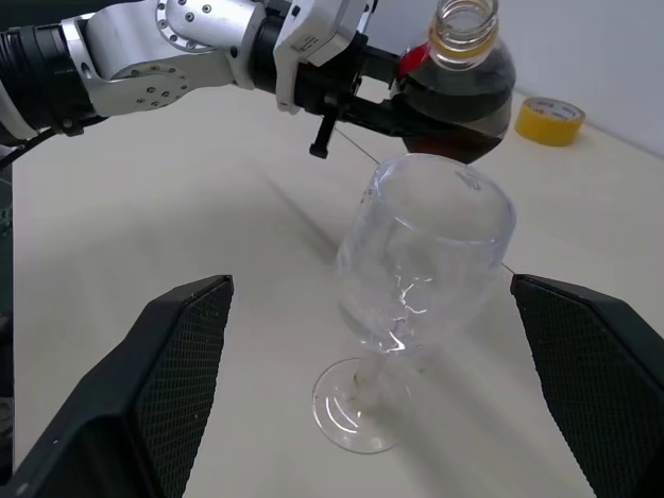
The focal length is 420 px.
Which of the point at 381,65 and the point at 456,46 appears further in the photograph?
the point at 381,65

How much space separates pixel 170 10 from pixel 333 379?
0.836 feet

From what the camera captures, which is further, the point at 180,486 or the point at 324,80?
the point at 324,80

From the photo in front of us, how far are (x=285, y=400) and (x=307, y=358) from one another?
0.035 m

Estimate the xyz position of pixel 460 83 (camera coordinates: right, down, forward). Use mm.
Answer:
(66, -85, 214)

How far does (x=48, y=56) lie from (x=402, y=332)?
260 millimetres

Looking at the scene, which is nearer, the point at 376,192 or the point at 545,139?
the point at 376,192

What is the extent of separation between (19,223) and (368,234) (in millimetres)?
369

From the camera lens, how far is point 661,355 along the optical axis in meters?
0.064

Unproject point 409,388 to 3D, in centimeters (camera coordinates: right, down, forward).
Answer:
(5.3, 9.5, 28.4)

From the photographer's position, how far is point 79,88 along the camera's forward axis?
258 millimetres

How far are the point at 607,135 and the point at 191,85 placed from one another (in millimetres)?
608

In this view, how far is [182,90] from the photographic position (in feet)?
0.922

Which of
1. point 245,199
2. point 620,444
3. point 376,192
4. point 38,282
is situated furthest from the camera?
point 245,199

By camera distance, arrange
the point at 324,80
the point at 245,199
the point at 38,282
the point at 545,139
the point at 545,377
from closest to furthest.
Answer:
1. the point at 545,377
2. the point at 324,80
3. the point at 38,282
4. the point at 245,199
5. the point at 545,139

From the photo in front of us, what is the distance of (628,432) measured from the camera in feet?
0.214

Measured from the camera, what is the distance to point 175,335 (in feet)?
0.229

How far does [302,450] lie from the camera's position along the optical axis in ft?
0.810

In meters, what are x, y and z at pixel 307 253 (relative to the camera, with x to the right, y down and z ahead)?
(-0.022, 0.004, 0.376)

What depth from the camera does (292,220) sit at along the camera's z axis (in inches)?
16.11

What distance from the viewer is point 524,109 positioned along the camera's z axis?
58.7 centimetres

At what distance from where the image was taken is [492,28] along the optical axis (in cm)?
18.7

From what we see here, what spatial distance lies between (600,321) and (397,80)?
213mm
